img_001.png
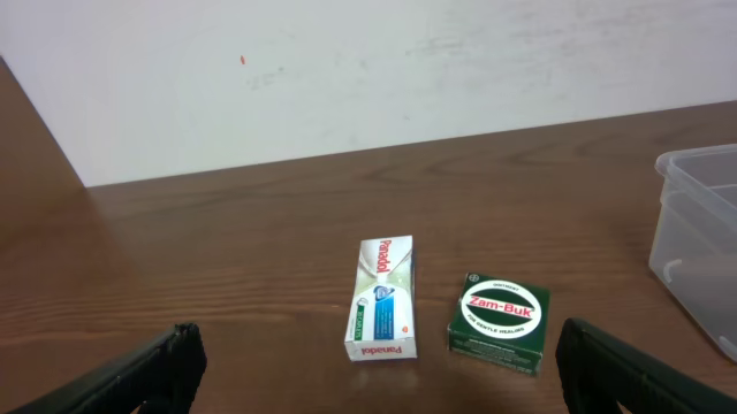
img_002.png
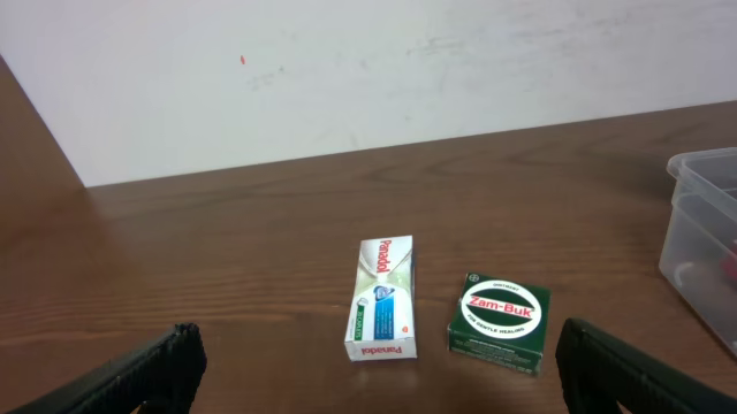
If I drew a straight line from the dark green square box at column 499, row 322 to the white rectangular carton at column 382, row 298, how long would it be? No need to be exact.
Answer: 3 in
